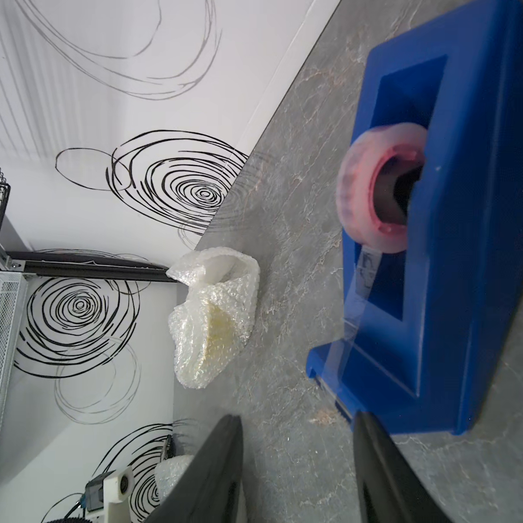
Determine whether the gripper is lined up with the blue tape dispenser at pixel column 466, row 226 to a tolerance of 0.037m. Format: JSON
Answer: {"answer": false}
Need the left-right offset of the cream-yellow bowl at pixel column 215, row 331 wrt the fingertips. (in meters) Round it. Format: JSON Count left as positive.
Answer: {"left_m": 0.10}
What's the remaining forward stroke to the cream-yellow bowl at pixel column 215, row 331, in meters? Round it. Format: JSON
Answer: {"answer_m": 0.21}
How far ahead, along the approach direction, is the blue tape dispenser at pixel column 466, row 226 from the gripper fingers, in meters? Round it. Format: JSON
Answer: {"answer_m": 0.03}
